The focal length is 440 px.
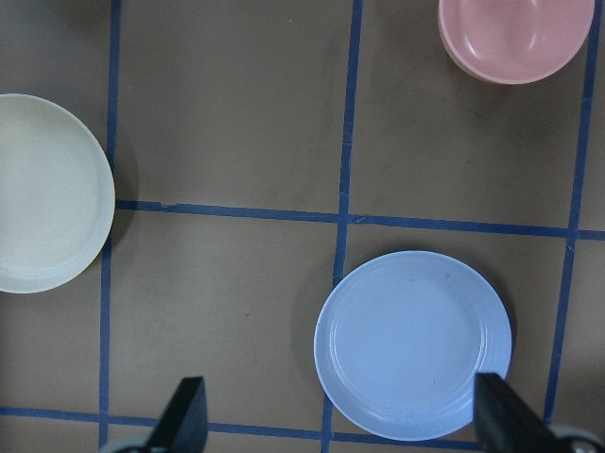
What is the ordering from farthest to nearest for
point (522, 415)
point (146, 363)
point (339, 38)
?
point (146, 363)
point (339, 38)
point (522, 415)

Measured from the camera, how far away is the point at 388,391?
0.474 m

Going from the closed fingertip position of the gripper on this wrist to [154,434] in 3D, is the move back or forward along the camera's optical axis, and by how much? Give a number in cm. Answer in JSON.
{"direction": "back", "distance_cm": 4.7}

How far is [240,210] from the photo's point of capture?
464 mm

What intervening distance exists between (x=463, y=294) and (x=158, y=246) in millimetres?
327

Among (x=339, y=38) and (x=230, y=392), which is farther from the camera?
(x=230, y=392)

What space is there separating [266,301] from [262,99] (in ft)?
0.698

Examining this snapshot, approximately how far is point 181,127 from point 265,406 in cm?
31.3

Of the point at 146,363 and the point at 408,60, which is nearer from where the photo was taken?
the point at 408,60

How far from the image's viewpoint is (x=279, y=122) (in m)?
0.455

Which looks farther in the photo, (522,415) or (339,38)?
(339,38)

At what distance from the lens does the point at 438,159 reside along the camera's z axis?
1.490 feet

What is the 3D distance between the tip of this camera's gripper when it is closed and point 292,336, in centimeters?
32.2

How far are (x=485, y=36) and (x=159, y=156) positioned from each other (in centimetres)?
35.2

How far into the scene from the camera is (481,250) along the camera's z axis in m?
0.462

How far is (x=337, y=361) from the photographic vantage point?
47.0 cm

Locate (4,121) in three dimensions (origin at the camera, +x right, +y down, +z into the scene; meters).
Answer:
(-0.308, -0.108, 0.448)

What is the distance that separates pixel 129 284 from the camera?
1.552 feet

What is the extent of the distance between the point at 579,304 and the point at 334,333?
0.856 feet

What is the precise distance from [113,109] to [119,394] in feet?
1.015

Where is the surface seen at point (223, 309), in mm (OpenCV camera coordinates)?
(-87, 89, 474)

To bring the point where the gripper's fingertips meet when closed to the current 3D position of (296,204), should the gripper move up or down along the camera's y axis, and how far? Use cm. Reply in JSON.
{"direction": "up", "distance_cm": 8.1}

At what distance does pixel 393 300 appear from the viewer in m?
0.465

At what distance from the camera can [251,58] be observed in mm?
450

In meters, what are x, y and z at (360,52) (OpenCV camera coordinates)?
(0.057, -0.177, 0.446)

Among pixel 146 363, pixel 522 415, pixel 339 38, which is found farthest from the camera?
pixel 146 363

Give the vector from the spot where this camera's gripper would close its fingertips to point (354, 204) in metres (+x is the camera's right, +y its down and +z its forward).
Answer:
(0.041, -0.081, 0.300)
